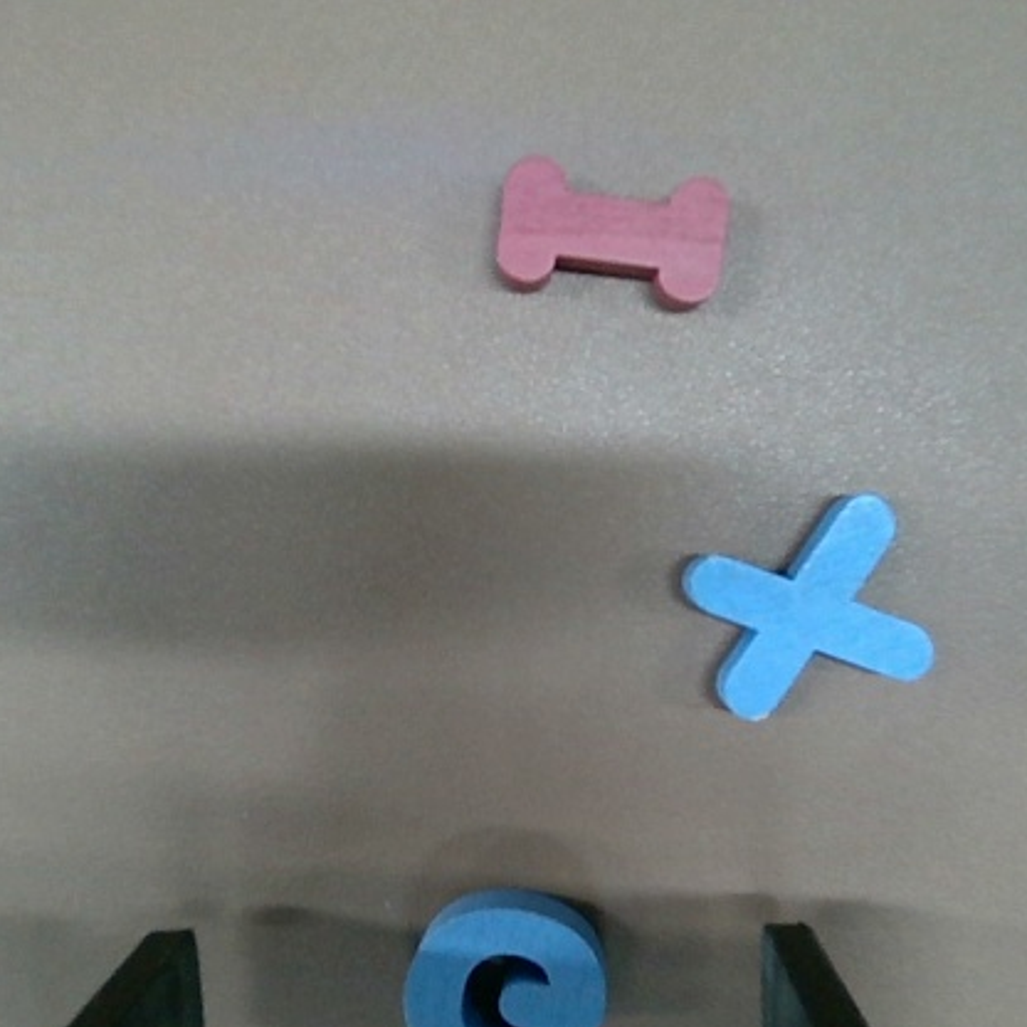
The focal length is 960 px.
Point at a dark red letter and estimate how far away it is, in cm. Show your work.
Location: (615, 228)
Endpoints: (500, 219), (725, 248)
Apparent span = sqrt((725 - 500)**2 + (248 - 219)**2) = 227 px
Real span ~ 3.2 cm
Distance = focal length * real span / apparent span = 960 * 3.2 / 227 = 13.5 cm
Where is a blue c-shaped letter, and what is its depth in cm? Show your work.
Location: (509, 991)
Endpoints: (406, 986), (605, 1001)
Apparent span = sqrt((605 - 406)**2 + (1001 - 986)**2) = 200 px
Real span ~ 3.1 cm
Distance = focal length * real span / apparent span = 960 * 3.1 / 200 = 14.9 cm
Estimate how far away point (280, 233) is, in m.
0.14
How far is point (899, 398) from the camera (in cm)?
14.3
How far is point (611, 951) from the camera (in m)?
0.15
